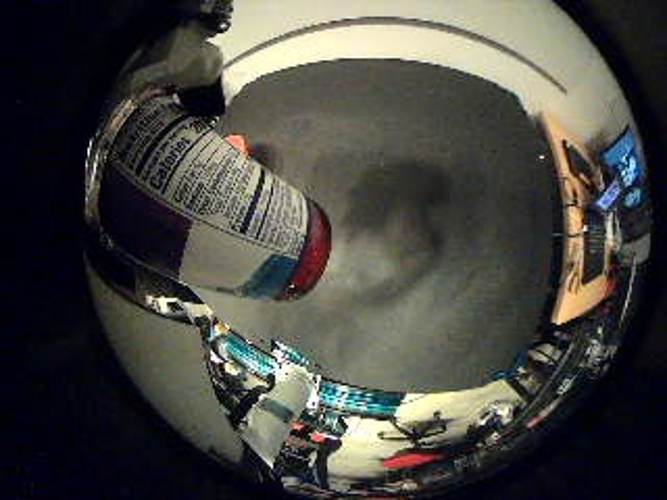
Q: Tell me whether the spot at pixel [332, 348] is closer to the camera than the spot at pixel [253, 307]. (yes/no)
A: yes
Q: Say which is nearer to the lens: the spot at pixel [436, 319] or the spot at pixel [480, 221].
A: the spot at pixel [436, 319]
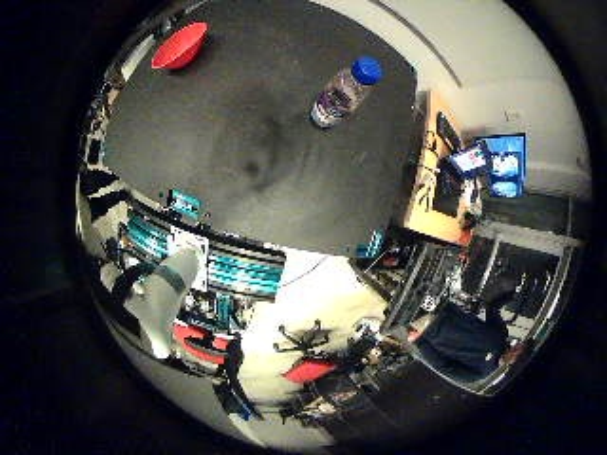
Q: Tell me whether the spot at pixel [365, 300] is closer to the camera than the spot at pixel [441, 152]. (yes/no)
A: no
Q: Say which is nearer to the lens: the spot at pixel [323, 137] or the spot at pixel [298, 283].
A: the spot at pixel [323, 137]
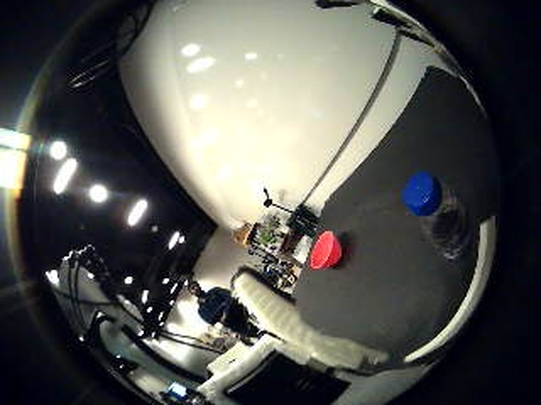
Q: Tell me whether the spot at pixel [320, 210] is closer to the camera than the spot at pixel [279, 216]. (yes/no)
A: yes
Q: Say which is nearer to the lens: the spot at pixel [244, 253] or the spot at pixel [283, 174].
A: the spot at pixel [283, 174]
